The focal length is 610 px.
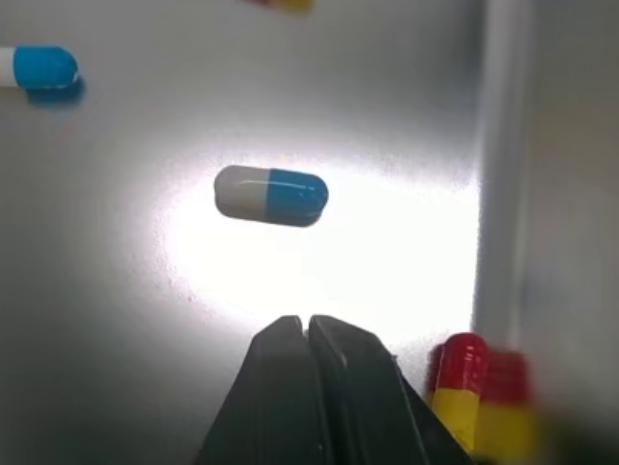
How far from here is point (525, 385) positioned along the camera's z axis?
10.3 cm

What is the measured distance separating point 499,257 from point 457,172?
0.060ft

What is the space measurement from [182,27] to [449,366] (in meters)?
0.09

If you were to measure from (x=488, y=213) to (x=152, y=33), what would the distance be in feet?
0.25

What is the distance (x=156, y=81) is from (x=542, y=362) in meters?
0.09

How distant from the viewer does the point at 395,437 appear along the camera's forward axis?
2.66 inches

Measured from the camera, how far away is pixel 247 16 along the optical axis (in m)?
0.13

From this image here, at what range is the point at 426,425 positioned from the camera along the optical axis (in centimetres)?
7.2

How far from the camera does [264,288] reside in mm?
110

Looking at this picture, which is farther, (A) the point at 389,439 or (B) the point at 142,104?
(B) the point at 142,104

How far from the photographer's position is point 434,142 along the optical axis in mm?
122

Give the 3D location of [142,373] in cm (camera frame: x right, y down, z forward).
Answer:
(-2.9, 2.5, 10.3)

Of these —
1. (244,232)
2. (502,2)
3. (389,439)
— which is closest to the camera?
(389,439)

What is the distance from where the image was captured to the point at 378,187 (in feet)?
0.39

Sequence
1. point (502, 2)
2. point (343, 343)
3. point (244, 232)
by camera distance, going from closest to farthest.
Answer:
point (343, 343)
point (244, 232)
point (502, 2)

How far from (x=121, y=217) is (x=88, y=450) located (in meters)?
0.04

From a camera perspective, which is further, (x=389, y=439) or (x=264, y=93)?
(x=264, y=93)

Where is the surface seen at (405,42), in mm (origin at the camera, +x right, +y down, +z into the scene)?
(19, -38, 129)

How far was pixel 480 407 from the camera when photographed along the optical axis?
106 mm

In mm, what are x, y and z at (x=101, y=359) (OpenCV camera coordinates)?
(-36, 22, 103)

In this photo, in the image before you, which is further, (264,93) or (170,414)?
(264,93)

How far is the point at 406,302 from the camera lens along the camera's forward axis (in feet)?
0.36
